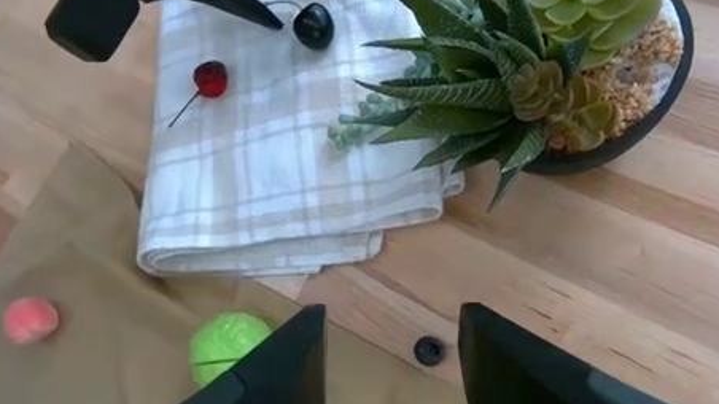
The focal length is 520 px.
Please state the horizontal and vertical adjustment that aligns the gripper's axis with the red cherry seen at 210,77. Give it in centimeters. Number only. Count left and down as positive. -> 10.0, -3.5
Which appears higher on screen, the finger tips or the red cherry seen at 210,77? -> the red cherry seen at 210,77
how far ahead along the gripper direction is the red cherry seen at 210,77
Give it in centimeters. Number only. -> 25.6
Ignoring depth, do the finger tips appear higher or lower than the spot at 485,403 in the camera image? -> higher
